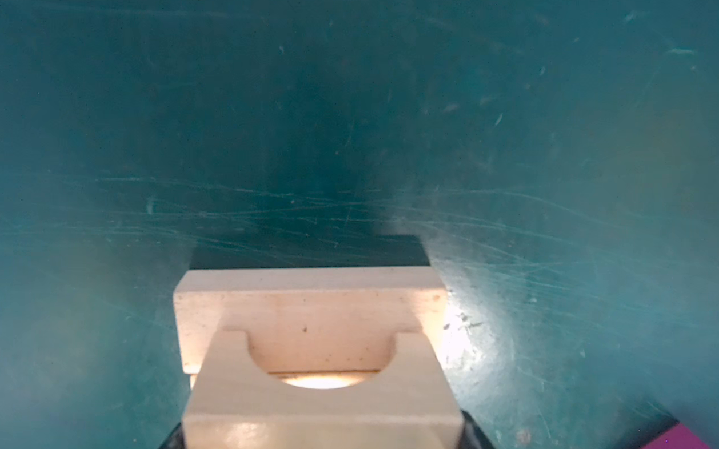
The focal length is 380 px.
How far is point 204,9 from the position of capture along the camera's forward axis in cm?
9.1

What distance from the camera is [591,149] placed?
0.11 m

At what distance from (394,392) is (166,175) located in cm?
7.9

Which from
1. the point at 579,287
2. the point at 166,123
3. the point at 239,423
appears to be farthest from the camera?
the point at 579,287

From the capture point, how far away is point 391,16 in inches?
3.81

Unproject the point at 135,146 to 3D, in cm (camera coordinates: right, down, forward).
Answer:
(-6.2, -2.0, 9.8)

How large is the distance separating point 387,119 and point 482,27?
0.103 feet

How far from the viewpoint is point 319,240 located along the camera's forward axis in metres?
0.11

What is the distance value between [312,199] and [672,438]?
148 millimetres

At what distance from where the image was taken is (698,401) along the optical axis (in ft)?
0.48

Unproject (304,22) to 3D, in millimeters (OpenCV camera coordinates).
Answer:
(-14, -47, 95)

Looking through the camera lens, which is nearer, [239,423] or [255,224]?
[239,423]

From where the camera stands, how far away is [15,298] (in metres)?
0.11

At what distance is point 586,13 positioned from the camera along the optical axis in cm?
10.2

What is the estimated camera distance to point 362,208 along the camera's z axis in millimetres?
112

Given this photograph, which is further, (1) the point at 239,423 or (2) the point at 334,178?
(2) the point at 334,178

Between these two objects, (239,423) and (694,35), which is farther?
(694,35)

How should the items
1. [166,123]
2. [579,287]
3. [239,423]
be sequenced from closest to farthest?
[239,423], [166,123], [579,287]

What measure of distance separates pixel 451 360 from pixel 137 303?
101mm

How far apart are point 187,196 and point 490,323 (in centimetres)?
10.0

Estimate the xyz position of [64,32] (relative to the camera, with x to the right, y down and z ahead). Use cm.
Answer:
(-7.5, -4.5, 8.8)

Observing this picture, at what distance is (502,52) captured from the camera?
4.05 inches

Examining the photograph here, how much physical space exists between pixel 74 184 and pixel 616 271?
0.16 meters
